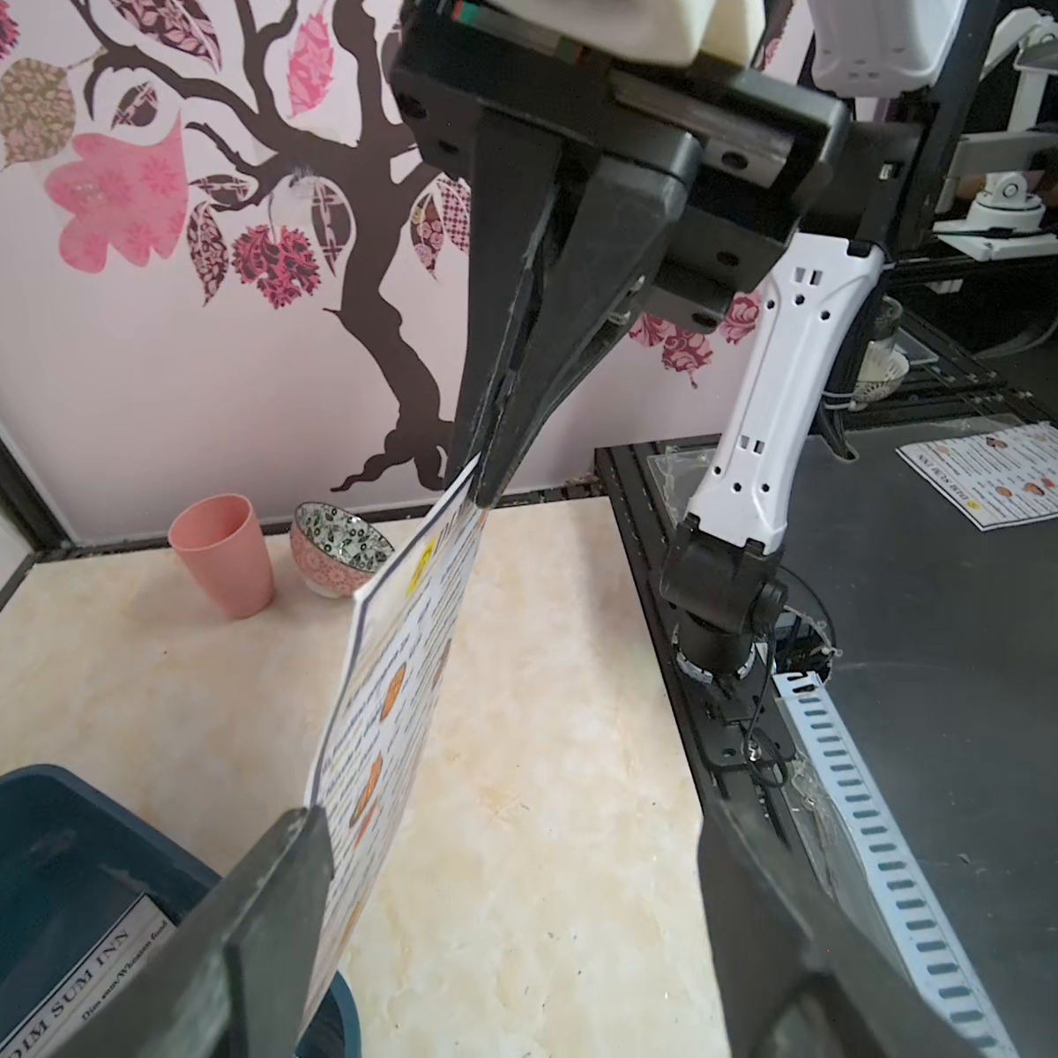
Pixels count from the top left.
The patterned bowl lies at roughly 637mm from the camera.
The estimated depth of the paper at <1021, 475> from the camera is 697mm.
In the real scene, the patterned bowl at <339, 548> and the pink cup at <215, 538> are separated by 127mm, point to point.
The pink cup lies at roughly 621mm from the camera.
